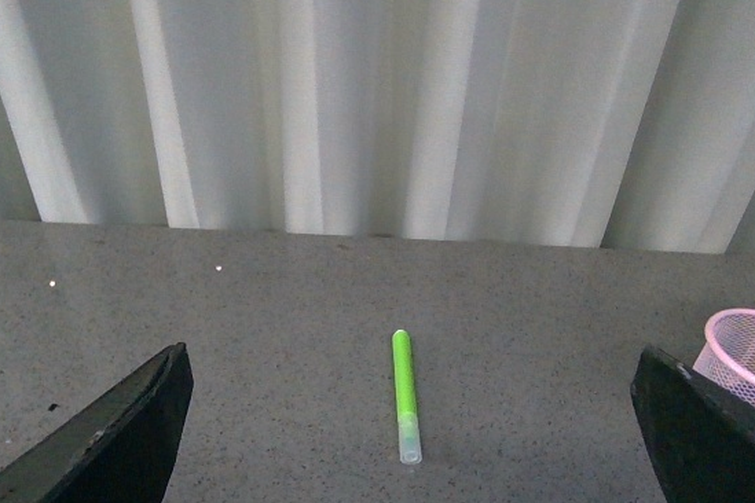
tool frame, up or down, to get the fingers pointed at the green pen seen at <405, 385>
Down.
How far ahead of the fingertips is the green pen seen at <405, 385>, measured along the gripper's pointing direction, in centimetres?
25.7 cm.
